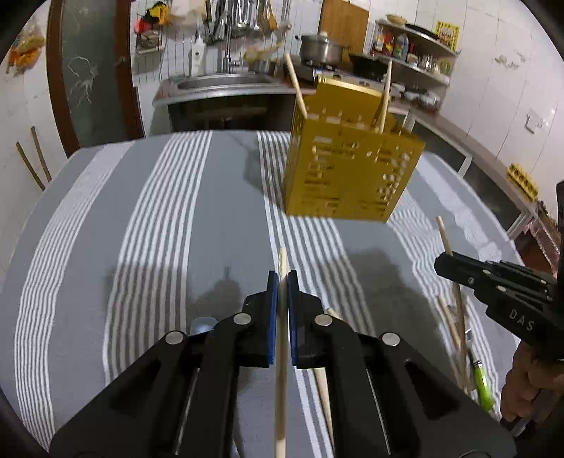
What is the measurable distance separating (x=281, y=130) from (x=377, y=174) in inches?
37.36

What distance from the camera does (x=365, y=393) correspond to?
0.042 metres

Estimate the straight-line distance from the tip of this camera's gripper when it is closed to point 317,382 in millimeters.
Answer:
103

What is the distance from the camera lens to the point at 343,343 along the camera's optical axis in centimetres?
6.4

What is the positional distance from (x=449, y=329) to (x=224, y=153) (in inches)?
16.48

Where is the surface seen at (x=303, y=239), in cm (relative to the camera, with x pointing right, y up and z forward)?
(2.5, -1.7, 24.8)

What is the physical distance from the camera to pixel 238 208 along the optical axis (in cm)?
26.7

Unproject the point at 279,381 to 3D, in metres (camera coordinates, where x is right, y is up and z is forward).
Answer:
(-0.001, -0.078, 0.088)

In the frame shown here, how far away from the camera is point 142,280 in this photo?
18.2cm

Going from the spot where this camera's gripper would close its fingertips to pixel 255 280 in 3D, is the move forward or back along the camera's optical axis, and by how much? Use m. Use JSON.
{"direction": "forward", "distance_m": 0.075}

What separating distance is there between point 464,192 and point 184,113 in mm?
999

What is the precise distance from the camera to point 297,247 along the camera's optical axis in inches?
9.43

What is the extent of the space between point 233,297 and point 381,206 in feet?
0.700

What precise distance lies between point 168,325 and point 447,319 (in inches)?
11.88

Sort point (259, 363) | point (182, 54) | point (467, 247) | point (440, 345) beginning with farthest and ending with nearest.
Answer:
point (182, 54)
point (467, 247)
point (440, 345)
point (259, 363)

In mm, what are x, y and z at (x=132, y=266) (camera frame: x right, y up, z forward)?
(-159, -44, 190)

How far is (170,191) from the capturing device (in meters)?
0.269

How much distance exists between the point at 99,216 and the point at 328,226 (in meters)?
0.312

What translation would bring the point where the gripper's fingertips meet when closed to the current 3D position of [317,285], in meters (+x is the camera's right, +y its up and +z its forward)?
(0.036, -0.026, 0.079)

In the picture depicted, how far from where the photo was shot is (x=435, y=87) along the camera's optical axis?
1.239 m

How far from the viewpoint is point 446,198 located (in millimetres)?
357

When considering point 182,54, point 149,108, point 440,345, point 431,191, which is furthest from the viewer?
point 149,108

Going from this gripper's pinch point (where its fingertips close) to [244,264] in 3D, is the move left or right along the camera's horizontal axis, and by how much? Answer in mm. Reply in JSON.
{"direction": "left", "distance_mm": 37}

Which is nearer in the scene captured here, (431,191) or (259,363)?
(259,363)

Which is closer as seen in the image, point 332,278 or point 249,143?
point 332,278

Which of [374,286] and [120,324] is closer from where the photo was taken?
[120,324]

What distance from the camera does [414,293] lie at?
0.211 meters
